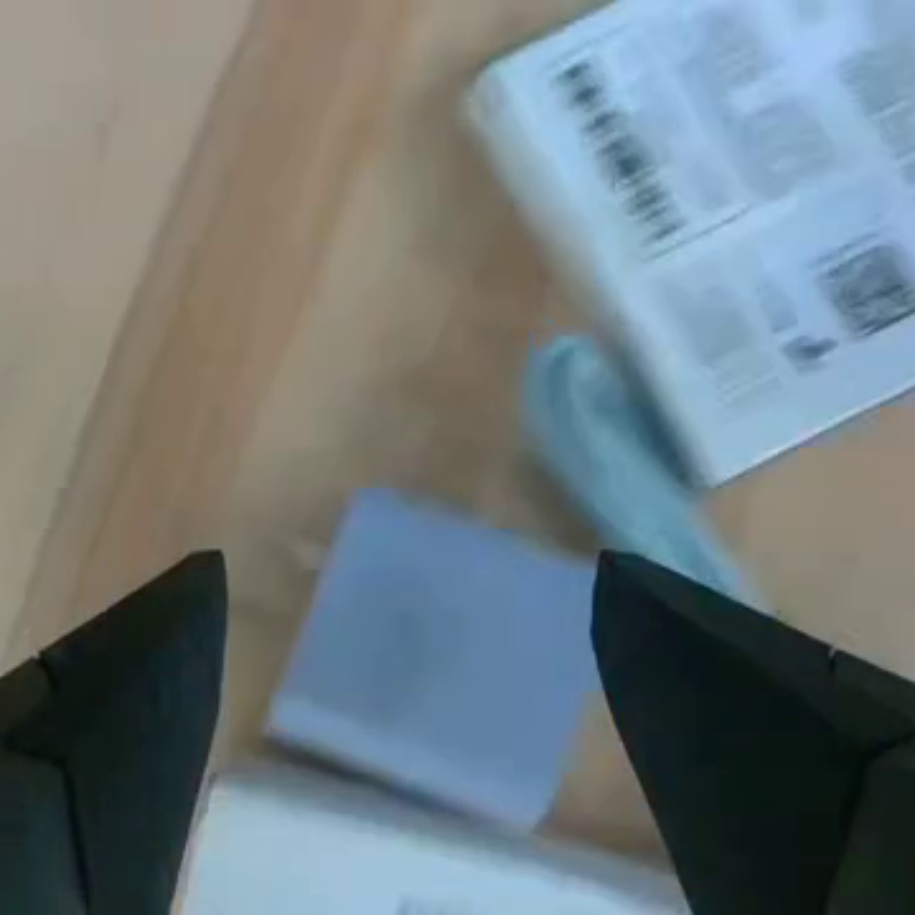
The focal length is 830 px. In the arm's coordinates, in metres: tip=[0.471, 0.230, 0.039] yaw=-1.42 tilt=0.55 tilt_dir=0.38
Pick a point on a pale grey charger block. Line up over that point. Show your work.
Pale grey charger block: at (433, 654)
Spot straight below the gripper: (431, 600)
Offset right in the image ~ 0.000 m
Offset up in the image ~ -0.008 m
Image right, in the arm's axes = (cos(yaw), sin(yaw)) = (cos(-1.42), sin(-1.42)) = (0.150, -0.989)
Image up, in the arm's axes = (-sin(yaw), cos(yaw)) = (0.989, 0.150)
Move = offset right * image right + offset up * image up = 0.000 * (0.150, -0.989) + (-0.008) * (0.989, 0.150) = (-0.008, -0.001) m
New position = tip + move = (0.471, 0.230) + (-0.008, -0.001) = (0.463, 0.229) m
Length of the move = sqrt((-0.008)**2 + (-0.001)**2) = 0.008 m
Lined up to begin with (within 0.02 m)? 0.008 < 0.02, so yes
